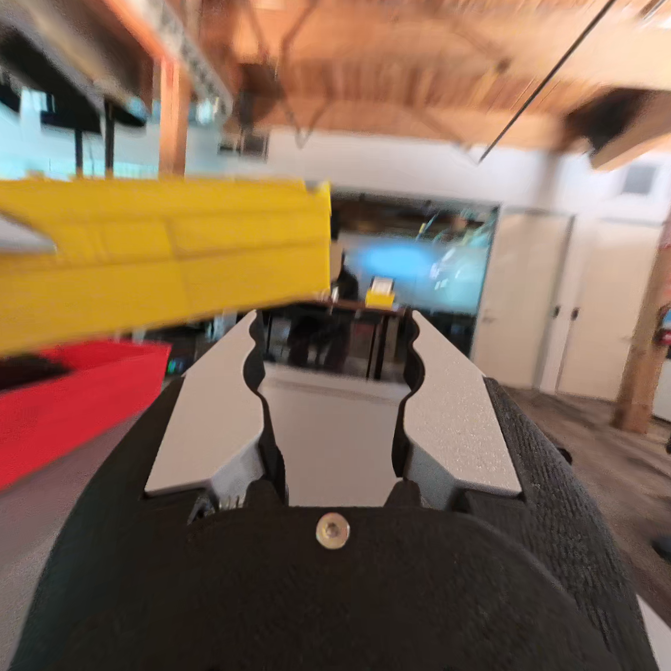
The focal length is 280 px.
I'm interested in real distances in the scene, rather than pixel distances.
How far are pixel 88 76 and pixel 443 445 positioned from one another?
18.033ft

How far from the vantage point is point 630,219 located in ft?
11.908

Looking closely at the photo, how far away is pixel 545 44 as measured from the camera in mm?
2369

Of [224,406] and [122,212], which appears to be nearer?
[224,406]

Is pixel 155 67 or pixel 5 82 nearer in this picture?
pixel 5 82

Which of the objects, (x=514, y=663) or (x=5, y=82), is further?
(x=5, y=82)

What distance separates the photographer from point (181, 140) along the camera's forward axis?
285.3 centimetres

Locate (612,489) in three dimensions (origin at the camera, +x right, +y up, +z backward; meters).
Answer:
(1.634, -0.908, -1.663)

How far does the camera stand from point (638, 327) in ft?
8.777

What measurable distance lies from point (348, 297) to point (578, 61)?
275.9 cm

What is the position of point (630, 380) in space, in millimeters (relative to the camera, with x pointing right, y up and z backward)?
(2812, -428, -2685)

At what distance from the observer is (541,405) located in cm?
323.7

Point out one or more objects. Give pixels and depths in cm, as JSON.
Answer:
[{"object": "red bin", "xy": [65, 396], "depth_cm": 32.6}]

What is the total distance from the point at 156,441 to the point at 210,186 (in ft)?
0.668

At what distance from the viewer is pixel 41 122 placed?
83.7 cm

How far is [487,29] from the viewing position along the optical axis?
2398 millimetres

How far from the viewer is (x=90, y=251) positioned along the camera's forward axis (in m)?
0.187

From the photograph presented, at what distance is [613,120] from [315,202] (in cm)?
487.5
